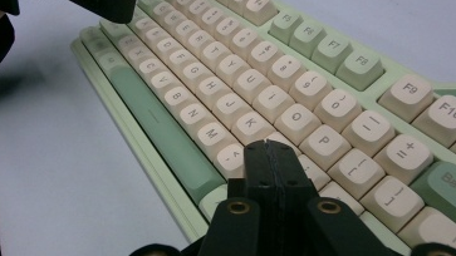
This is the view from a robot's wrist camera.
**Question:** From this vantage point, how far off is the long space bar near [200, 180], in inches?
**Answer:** 5

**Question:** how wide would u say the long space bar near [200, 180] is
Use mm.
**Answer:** 17

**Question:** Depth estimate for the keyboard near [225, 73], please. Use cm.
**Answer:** 16

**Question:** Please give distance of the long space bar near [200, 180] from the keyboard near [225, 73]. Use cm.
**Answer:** 7

